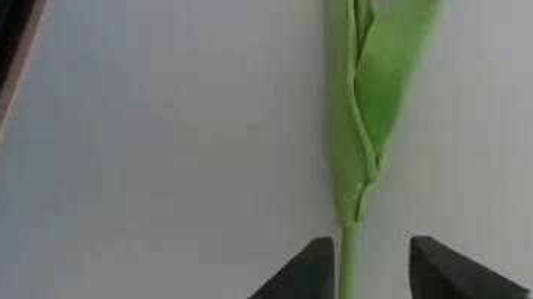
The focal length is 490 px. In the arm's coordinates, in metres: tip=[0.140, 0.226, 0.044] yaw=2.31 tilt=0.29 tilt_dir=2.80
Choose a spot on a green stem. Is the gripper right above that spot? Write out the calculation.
Green stem: pixel (347, 241)
Going straight down, the gripper lands at: (318, 209)
Error right in the image ≈ 0.009 m
Error up in the image ≈ -0.011 m
Image right, in the arm's axes = (cos(yaw), sin(yaw)) = (cos(2.31), sin(2.31)) = (-0.674, 0.739)
Image up, in the arm's axes = (-sin(yaw), cos(yaw)) = (-0.739, -0.674)
Move = error right × image right + error up × image up = 0.009 × (-0.674, 0.739) + (-0.011) × (-0.739, -0.674) = (0.002, 0.014) m
New position = tip + move = (0.140, 0.226) + (0.002, 0.014) = (0.142, 0.240) m
Length of the move = √(0.002² + 0.014²) = 0.014 m
Lined up (within 0.02 m)? 0.014 < 0.02, so yes
